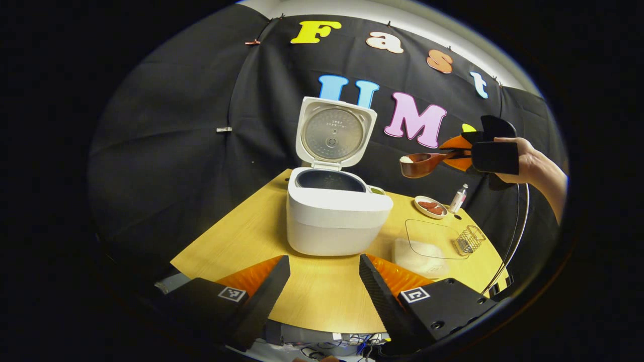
### Is the spot at (310,168) nearer than 100 centimetres to the camera or not? Answer yes or no.
yes

### Please estimate how far the spot at (414,193) lies from the spot at (344,285).
81.6 centimetres

### How far is the spot at (215,90) away from the spot at (410,293)?
100.6 centimetres

